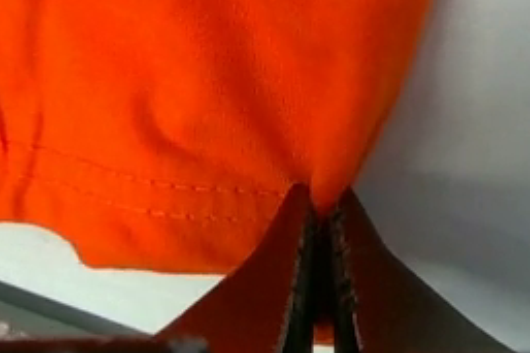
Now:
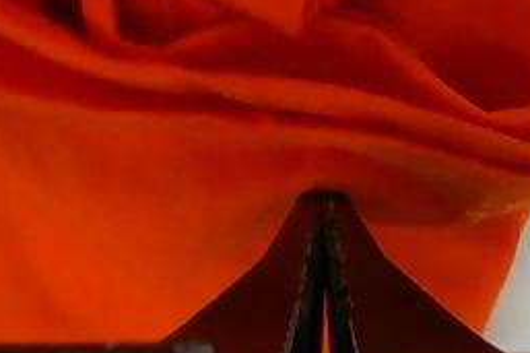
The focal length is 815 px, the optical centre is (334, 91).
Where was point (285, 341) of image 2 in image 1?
on the gripper
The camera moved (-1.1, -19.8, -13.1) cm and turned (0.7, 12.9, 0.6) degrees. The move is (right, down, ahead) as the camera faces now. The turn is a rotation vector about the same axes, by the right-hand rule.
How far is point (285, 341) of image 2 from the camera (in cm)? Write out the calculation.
Match in image 1: it moves with the camera, so can't triangulate
Depth ≈ 8.0 cm
